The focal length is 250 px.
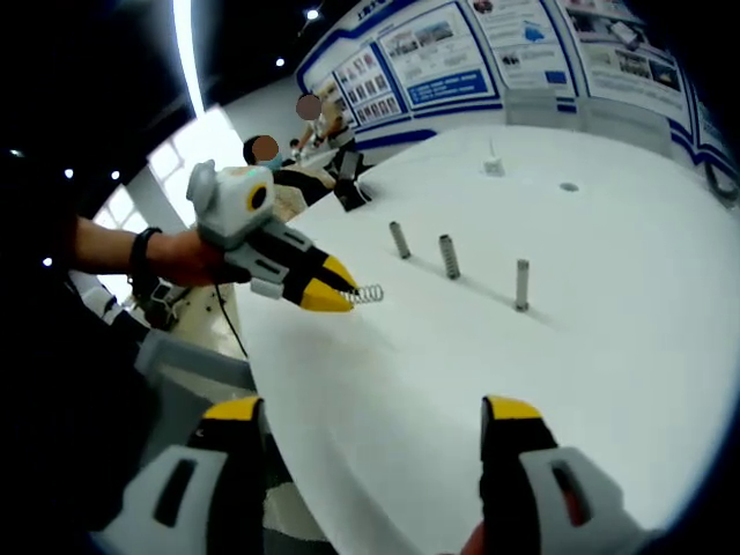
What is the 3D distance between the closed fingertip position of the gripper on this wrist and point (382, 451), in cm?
9.0

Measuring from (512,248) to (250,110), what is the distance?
4859mm

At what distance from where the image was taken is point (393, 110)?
248.0cm

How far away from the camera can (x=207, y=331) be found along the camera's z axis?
2.124 metres

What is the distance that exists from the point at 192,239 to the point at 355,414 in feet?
0.774

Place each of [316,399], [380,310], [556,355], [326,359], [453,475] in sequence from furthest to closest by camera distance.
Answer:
[380,310], [326,359], [316,399], [556,355], [453,475]

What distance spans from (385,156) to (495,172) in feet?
11.246

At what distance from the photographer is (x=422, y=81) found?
1.846 metres

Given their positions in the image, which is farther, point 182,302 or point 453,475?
point 182,302

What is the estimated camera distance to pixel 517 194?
0.360 metres

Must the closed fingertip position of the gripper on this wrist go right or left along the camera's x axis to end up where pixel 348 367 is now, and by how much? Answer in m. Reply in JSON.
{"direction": "left", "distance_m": 0.031}

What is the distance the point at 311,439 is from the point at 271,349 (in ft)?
0.530

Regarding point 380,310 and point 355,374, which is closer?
point 355,374

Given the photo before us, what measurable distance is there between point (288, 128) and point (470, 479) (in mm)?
4977

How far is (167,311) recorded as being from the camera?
107.71 inches

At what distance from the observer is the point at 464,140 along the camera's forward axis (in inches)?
29.07

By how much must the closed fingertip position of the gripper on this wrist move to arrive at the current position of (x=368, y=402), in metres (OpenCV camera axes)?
(-0.009, 0.048, 0.086)

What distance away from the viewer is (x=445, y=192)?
1.517ft

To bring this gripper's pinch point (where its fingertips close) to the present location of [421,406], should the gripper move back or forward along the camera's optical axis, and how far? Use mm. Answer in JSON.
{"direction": "forward", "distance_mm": 64}

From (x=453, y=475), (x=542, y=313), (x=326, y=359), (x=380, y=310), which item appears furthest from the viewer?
(x=380, y=310)

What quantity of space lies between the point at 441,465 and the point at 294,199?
1.073m

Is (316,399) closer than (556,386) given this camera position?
No

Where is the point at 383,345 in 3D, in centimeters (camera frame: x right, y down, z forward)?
(1.0, 6.3, 25.6)

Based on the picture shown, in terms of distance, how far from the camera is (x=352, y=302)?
23.7 centimetres

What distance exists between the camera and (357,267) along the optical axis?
0.383 meters

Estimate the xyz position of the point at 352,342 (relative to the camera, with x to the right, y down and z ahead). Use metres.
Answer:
(-0.025, 0.065, 0.275)

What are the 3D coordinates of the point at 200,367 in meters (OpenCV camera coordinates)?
(-0.240, 0.112, 0.261)
